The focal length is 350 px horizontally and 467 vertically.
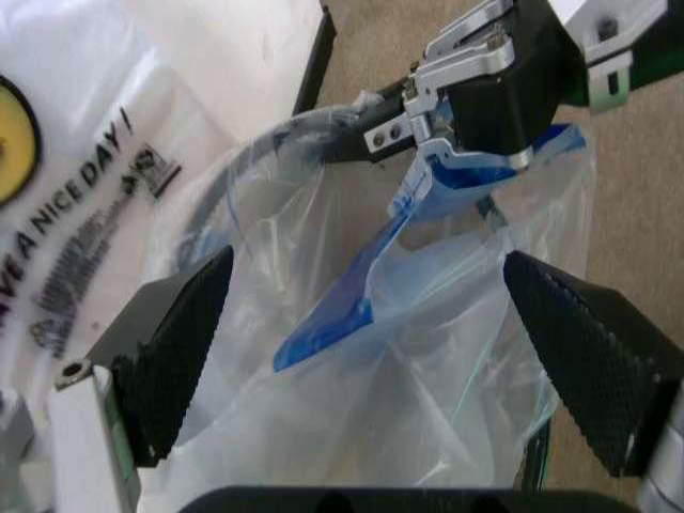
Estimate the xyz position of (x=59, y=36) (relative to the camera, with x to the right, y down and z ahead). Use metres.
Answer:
(-0.210, -0.126, 0.256)

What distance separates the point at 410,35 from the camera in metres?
0.672

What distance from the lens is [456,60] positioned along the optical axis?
0.480 ft

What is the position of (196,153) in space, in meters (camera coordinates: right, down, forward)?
(-0.152, -0.085, 0.363)

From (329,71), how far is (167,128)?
455 mm

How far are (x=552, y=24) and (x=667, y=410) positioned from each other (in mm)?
111

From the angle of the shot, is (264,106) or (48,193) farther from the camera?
(264,106)

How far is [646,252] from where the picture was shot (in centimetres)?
43.4

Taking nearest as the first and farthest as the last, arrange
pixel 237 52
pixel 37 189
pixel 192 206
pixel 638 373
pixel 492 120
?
pixel 638 373, pixel 492 120, pixel 192 206, pixel 37 189, pixel 237 52

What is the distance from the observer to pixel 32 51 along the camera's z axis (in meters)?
0.249

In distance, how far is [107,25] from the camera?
272 mm

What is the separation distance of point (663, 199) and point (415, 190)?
0.458m

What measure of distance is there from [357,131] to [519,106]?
0.093 metres

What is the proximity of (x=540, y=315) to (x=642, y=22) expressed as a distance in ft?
0.283

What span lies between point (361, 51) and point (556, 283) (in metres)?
0.688

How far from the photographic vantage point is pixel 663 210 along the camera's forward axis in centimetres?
44.1

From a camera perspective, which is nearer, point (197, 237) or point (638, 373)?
point (638, 373)

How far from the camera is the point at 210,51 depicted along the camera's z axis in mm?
458

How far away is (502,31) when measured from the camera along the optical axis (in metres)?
0.134

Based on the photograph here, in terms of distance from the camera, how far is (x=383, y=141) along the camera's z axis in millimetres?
194

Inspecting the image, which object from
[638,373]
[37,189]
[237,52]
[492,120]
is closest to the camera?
[638,373]

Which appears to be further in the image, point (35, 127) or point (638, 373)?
point (35, 127)

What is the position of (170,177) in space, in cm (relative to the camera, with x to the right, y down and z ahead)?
(-17.8, -6.6, 36.0)
